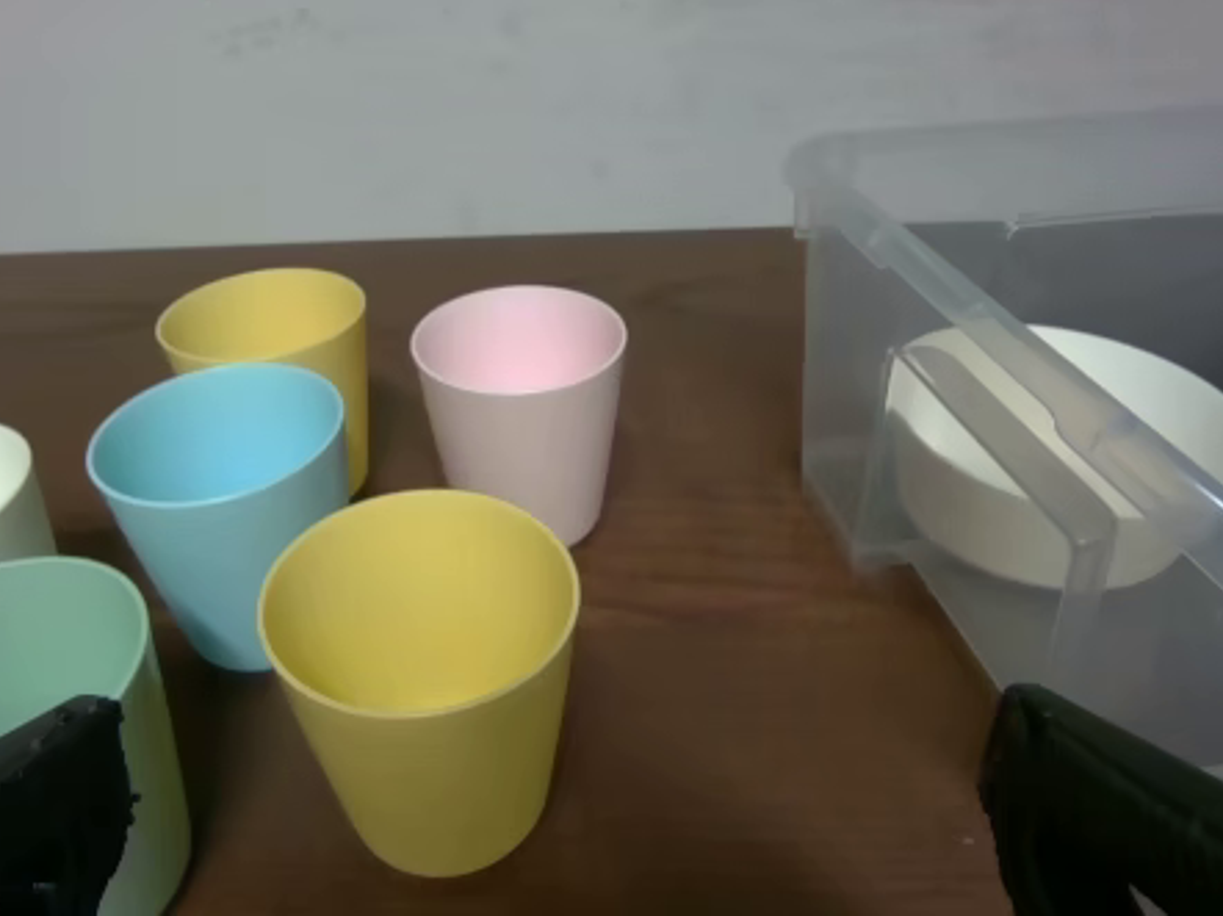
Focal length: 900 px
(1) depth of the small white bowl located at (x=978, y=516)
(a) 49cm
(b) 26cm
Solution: b
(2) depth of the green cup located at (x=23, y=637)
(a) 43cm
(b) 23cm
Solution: b
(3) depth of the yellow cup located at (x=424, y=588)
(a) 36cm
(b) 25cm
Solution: b
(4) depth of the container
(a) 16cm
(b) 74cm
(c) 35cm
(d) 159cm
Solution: c
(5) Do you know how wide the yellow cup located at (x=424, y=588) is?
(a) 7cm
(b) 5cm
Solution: a
